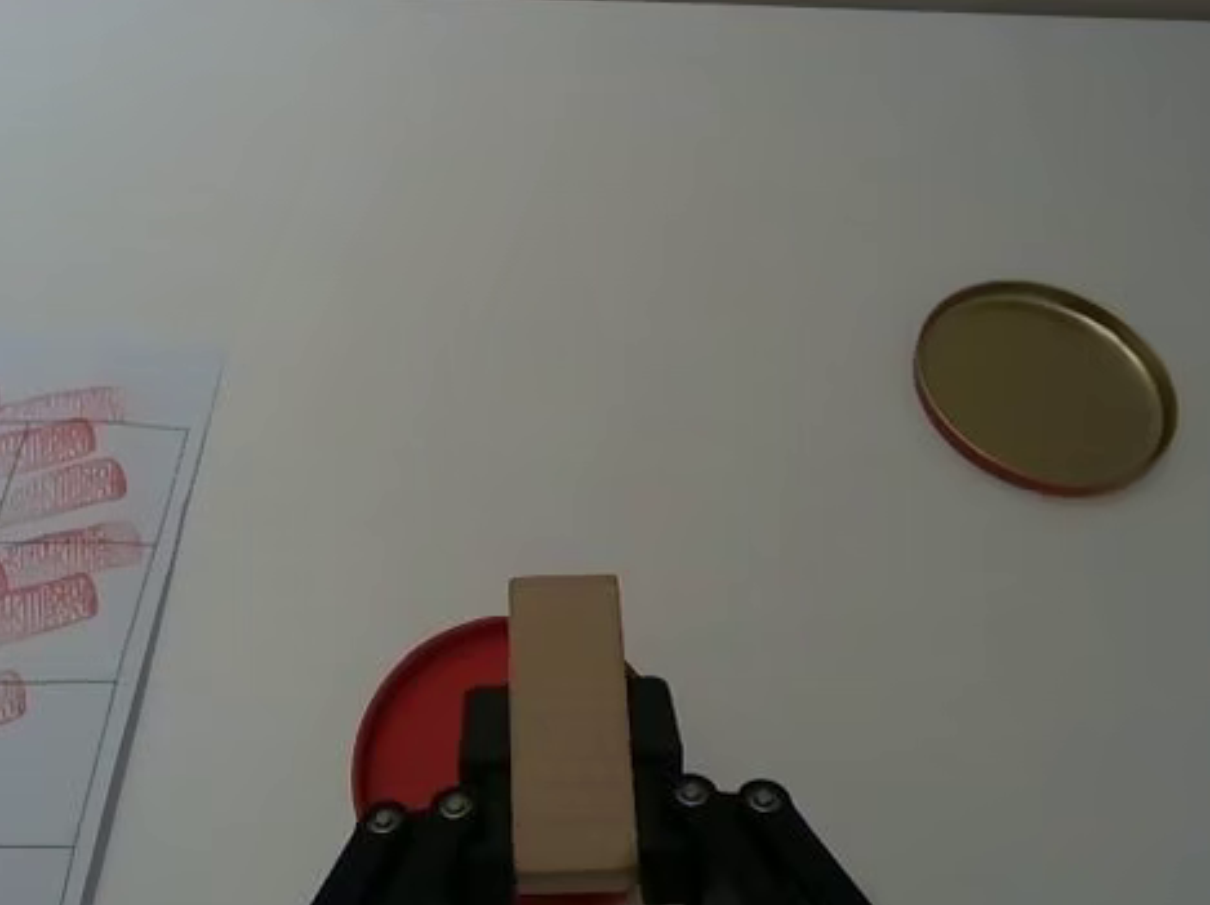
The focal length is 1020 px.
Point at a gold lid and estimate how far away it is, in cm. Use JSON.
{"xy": [1043, 388], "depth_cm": 25.9}
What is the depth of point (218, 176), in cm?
28.3
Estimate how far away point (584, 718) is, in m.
0.159
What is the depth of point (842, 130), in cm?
30.3
